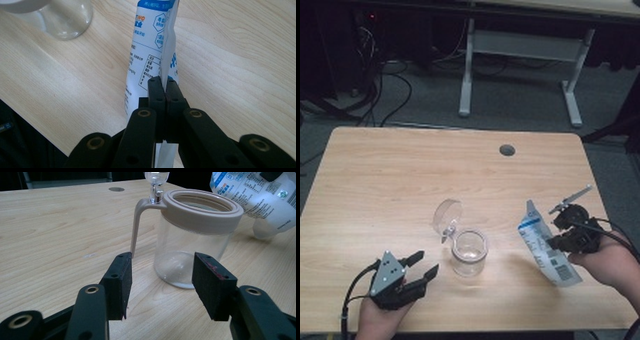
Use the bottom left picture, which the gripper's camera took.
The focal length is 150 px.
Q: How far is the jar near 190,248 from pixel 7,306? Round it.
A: 18 cm
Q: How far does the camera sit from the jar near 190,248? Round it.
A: 15 cm
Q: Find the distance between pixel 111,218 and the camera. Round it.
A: 31 cm
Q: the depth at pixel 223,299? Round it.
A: 7 cm
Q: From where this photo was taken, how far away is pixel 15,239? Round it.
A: 22 cm
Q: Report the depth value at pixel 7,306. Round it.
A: 14 cm
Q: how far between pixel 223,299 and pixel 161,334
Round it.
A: 8 cm
